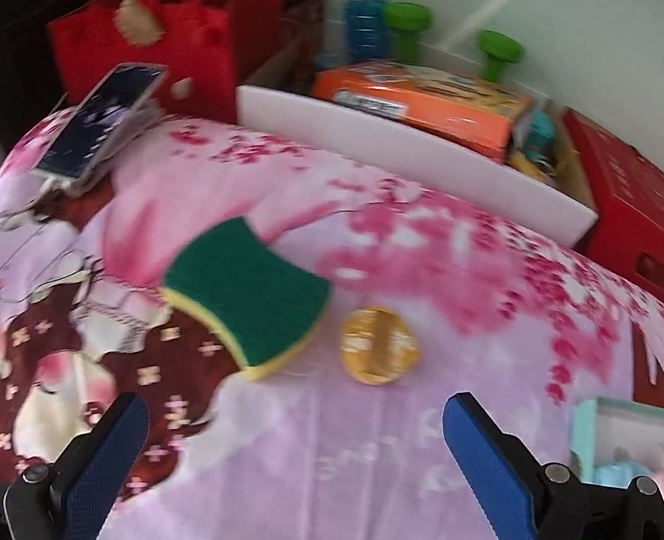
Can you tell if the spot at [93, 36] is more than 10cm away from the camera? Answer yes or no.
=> yes
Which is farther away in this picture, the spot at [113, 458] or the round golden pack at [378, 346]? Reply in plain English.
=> Seen from the camera, of the spot at [113, 458] and the round golden pack at [378, 346] the further one is the round golden pack at [378, 346].
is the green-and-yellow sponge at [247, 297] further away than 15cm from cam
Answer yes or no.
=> yes
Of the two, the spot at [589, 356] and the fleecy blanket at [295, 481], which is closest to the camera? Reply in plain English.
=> When the spot at [589, 356] and the fleecy blanket at [295, 481] are compared by distance to the camera, the closer is the fleecy blanket at [295, 481].
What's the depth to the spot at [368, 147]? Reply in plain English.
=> In this image, the depth of the spot at [368, 147] is roughly 36.0cm.
